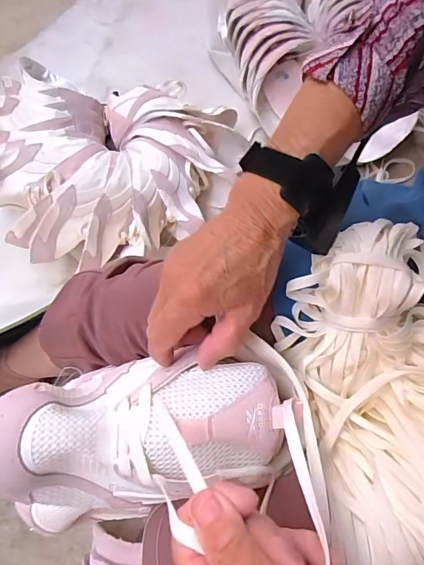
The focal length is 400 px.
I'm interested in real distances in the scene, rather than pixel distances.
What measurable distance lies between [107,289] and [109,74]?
2.404 ft

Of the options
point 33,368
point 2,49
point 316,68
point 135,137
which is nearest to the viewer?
point 316,68

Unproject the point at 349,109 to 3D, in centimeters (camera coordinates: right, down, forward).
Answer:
(9.0, -11.4, 25.6)

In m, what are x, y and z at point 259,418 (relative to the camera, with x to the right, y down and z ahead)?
(0.033, 0.093, 0.281)

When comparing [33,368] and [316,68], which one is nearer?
[316,68]

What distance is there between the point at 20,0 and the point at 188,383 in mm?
1204

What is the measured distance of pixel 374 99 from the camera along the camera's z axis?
257mm

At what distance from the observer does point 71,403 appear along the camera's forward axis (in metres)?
0.30

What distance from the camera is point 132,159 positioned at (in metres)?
0.65

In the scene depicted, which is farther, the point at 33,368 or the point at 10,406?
the point at 33,368

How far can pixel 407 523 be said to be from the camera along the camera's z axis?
0.27 metres

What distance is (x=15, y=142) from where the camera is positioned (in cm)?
65.9

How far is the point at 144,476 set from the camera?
270 millimetres

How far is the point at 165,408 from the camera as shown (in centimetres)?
27.7

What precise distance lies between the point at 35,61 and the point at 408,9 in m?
0.84

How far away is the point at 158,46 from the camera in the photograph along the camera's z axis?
37.17 inches

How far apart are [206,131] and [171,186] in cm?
15.5

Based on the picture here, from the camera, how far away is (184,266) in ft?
0.89

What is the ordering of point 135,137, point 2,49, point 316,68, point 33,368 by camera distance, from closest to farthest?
point 316,68 < point 33,368 < point 135,137 < point 2,49

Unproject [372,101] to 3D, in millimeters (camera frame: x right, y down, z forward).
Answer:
(106, -120, 257)

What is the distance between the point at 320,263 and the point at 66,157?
51.0cm

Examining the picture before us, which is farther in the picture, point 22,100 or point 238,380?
point 22,100

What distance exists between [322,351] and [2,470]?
23.3 cm
